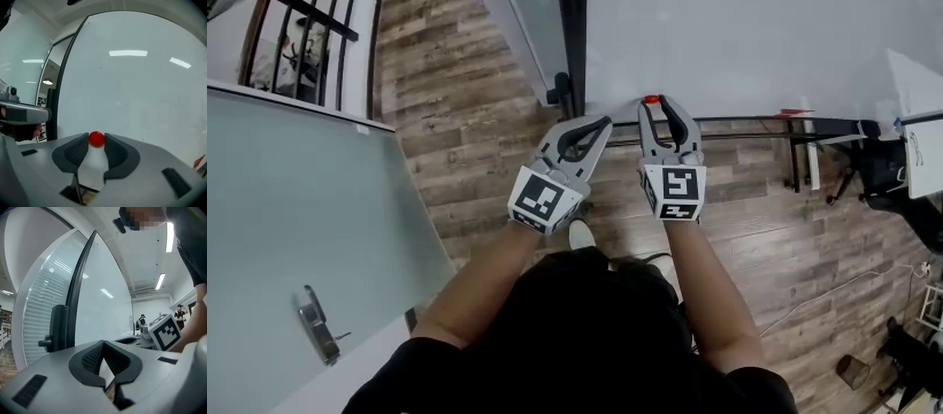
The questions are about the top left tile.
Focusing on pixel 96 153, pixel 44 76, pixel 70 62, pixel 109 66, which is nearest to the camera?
pixel 96 153

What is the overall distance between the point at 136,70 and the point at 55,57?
6.488 ft

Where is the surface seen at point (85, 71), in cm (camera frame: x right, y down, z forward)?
(-4.0, -7.3, 12.6)

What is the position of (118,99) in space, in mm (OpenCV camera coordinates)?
(26, -7, 108)

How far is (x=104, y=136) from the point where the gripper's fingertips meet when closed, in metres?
0.024

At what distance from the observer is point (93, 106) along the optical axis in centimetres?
11.4

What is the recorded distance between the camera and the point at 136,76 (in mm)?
106

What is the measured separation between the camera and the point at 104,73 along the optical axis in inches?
4.61

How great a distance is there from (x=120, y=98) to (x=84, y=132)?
0.096m

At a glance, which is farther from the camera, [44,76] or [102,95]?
[44,76]

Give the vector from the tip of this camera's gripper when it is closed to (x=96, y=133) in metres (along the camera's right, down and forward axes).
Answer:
(0.008, 0.003, 0.001)

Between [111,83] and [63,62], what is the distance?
163 millimetres

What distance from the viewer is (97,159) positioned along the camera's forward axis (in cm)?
9.4

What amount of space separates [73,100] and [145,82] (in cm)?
15.3

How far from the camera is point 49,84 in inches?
98.88

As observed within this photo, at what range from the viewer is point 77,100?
4.77 inches

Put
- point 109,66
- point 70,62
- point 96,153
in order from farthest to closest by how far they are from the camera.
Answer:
1. point 70,62
2. point 109,66
3. point 96,153

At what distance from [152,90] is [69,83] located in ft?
0.592

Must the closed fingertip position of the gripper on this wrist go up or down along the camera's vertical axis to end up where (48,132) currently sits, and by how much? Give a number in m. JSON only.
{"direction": "down", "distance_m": 0.029}

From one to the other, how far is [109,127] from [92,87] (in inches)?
3.31

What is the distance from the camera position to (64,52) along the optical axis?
1221 millimetres

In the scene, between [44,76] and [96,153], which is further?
[44,76]

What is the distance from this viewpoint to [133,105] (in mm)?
102

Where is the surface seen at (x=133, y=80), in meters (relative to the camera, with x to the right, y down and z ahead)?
(0.058, -0.043, 0.106)

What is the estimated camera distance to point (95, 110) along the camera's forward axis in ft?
0.370

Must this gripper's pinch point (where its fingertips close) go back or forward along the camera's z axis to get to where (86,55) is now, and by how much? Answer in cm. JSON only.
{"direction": "forward", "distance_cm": 2.5}

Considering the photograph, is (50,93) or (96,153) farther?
(50,93)
